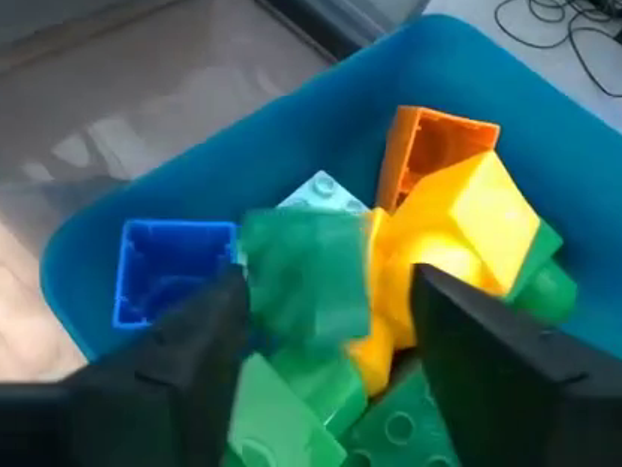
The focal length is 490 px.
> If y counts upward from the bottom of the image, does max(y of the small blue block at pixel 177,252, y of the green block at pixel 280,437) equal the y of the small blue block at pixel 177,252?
Yes.
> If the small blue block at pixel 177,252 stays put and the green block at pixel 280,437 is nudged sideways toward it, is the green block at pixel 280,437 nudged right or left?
Left.
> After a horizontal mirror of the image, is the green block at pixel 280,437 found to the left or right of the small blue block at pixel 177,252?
Left.
